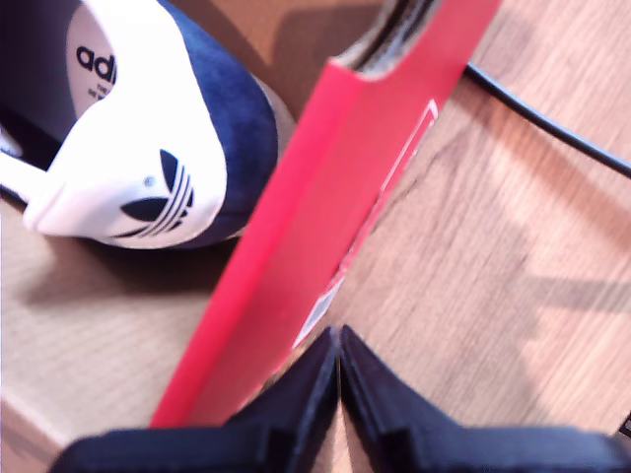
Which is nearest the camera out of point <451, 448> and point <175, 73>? Point <451, 448> is nearer the lens.
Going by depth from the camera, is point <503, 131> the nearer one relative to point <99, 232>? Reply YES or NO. NO
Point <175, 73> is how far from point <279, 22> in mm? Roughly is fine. My estimate is 95 mm.
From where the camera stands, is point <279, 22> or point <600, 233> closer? point <600, 233>
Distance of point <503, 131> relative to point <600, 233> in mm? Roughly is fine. Somewhere around 49 mm.
